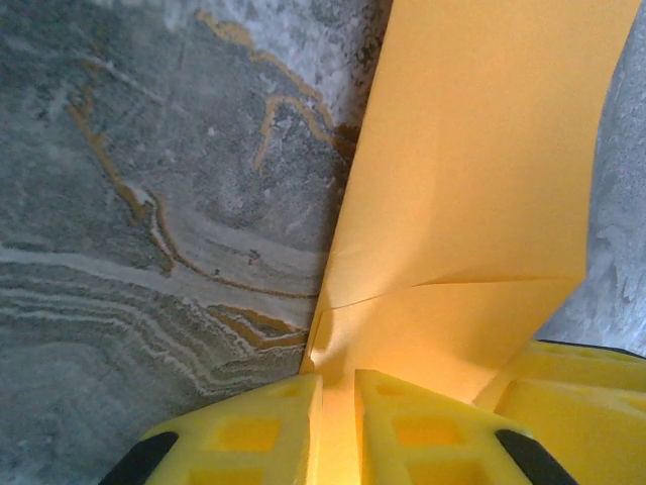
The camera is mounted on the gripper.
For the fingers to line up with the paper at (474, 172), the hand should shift 3.4 cm to the right.
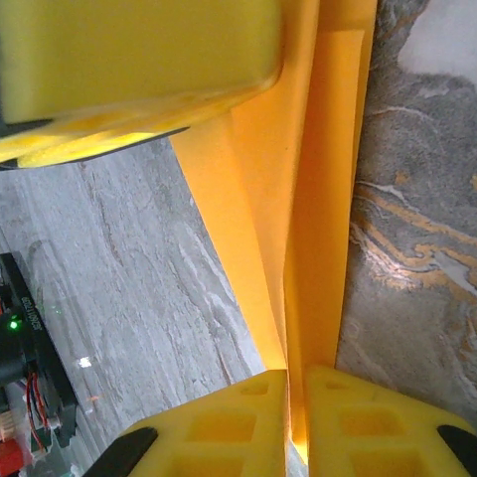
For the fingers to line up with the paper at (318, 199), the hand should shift 0.4 cm to the right.
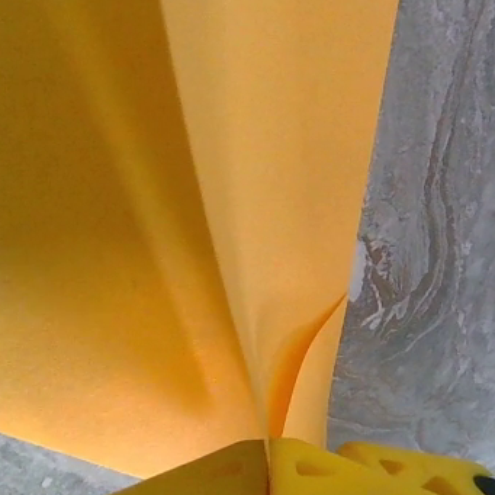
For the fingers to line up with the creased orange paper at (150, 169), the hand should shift 2.0 cm to the left.
